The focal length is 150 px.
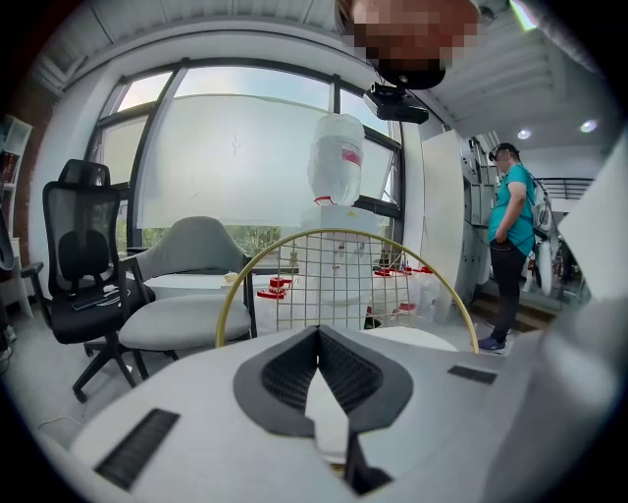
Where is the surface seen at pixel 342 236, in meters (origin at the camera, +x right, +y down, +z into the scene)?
(0.117, -0.066, 0.591)

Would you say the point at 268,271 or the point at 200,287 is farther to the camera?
the point at 268,271

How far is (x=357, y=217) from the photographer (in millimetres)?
606

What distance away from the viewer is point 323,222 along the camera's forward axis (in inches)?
21.91

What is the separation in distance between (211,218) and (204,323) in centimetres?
50.6

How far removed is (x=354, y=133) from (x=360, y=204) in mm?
799

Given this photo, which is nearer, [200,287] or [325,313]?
[325,313]

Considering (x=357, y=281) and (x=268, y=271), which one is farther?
(x=268, y=271)

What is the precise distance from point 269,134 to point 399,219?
1593 mm

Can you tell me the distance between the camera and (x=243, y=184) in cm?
104.4

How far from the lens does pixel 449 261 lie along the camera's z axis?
3.337ft

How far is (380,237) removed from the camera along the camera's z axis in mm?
441

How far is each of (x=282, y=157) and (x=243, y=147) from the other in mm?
329

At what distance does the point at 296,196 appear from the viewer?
1.200m

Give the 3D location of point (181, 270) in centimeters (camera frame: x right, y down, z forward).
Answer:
(-63.9, 8.8, 56.2)

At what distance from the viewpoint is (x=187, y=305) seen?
1.428 feet

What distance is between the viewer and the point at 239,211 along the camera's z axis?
1.071m

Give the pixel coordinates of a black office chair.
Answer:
(83, 255)
